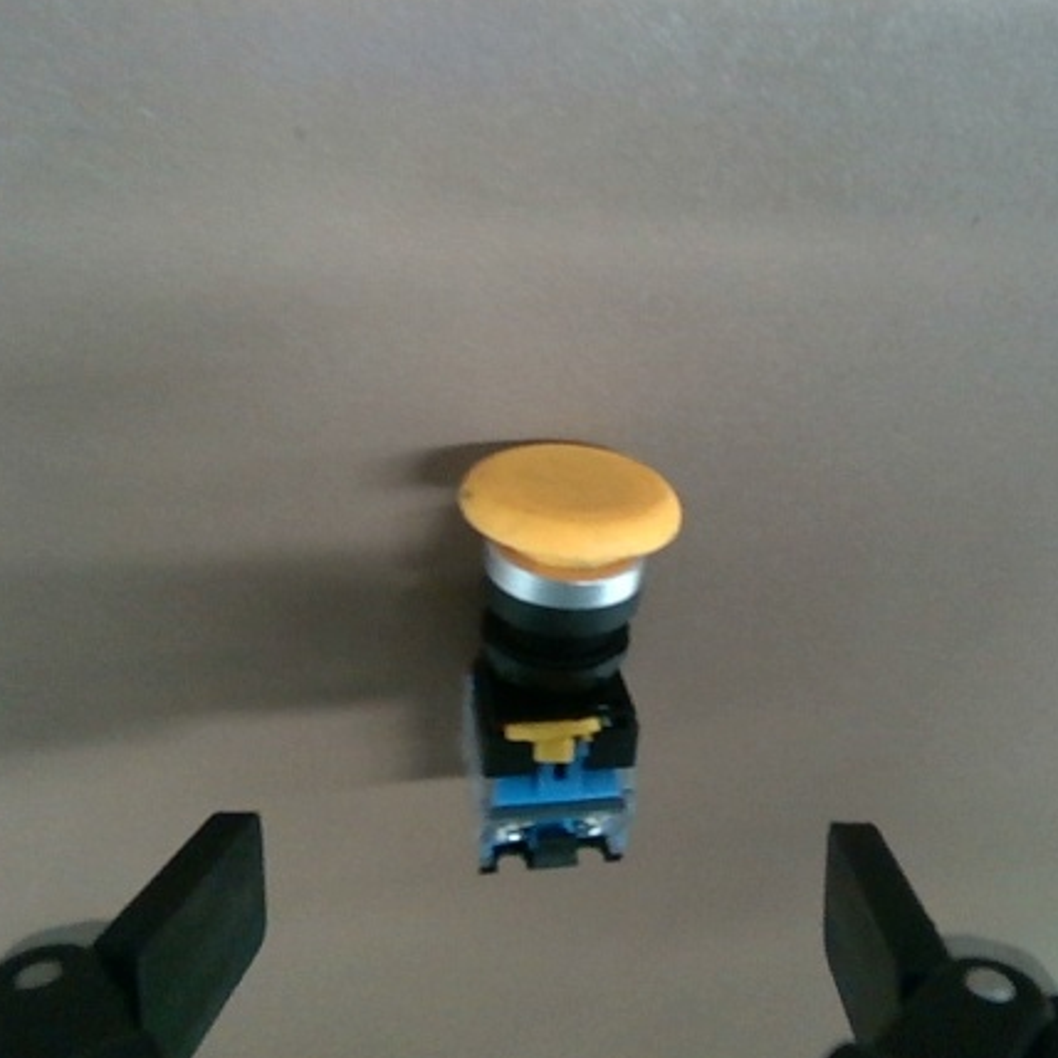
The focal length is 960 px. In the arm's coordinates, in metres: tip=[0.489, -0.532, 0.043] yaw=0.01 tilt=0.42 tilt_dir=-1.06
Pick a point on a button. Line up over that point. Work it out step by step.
Button: pixel (559, 651)
Where the gripper would land: (531, 808)
Error right in the picture ≈ 0.007 m
Error up in the picture ≈ 0.031 m
Picture right, in the arm's axes = (cos(yaw), sin(yaw)) = (cos(0.01), sin(0.01)) = (1.000, 0.010)
Picture up, in the arm's axes = (-sin(yaw), cos(yaw)) = (-0.010, 1.000)
Move = error right · picture right + error up · picture up = 0.007 · (1.000, 0.010) + 0.031 · (-0.010, 1.000) = (0.007, 0.031) m
Target = tip + move = (0.489, -0.532) + (0.007, 0.031) = (0.496, -0.501) m
Length of the move = √(0.007² + 0.031²) = 0.032 m
Lined up before moving (within 0.02 m)? 0.032 ≥ 0.02, so no
